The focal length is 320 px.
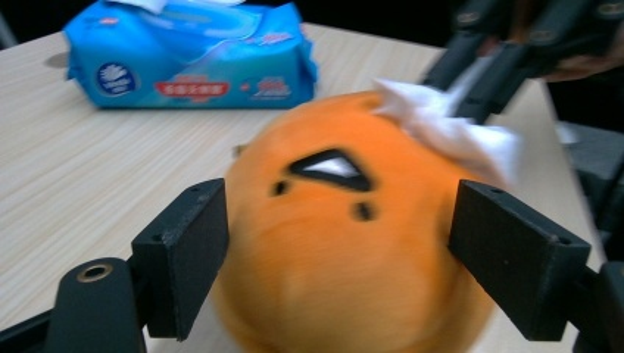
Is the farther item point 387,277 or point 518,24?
point 518,24

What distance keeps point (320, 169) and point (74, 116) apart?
281mm

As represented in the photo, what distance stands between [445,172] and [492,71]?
45 mm

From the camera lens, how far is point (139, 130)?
269mm

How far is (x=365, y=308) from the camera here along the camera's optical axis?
0.263 ft

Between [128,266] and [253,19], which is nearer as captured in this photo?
[128,266]

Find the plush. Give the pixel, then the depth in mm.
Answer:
[331, 243], 86 mm

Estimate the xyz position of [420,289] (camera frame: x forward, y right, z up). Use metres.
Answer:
(0.089, 0.030, -0.031)

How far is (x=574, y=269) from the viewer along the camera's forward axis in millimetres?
62

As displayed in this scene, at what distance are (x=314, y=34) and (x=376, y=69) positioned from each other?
0.420 ft

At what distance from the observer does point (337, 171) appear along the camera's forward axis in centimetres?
9.8

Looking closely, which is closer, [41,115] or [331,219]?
[331,219]

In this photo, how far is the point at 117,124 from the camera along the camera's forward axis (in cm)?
27.3

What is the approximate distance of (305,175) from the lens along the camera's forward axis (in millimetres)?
99

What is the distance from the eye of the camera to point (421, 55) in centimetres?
42.4

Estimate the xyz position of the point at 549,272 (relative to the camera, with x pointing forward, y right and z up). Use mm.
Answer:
(62, 47, -19)

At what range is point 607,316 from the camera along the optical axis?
0.176 feet

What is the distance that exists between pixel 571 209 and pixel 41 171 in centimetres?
38.3
